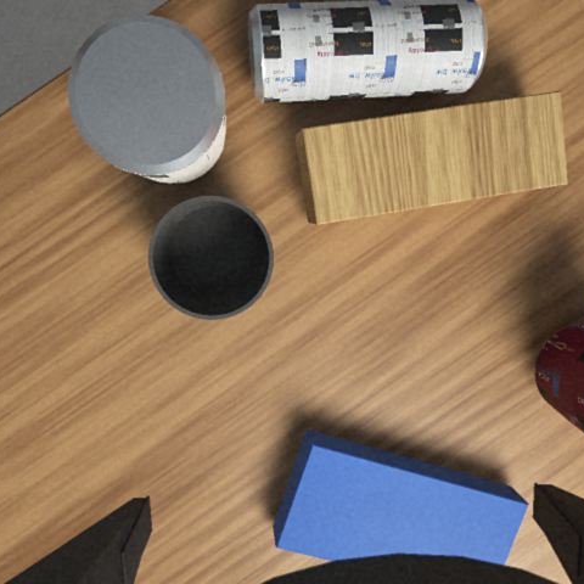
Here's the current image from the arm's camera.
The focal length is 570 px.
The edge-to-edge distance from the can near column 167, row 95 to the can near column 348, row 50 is 2.0 centimeters.
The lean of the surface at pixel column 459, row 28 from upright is 82°.
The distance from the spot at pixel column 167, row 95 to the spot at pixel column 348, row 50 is 12.2 centimeters.
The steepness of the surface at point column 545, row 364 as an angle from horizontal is 84°.
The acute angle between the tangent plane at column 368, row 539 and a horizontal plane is 0°.
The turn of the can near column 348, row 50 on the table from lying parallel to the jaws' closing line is 2°.
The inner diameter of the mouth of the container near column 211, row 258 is 6.4 centimeters.
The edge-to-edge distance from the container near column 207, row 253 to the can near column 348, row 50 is 6.1 centimeters.
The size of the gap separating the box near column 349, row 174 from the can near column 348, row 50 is 0.9 centimeters.
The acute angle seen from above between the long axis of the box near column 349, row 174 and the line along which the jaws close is 7°.
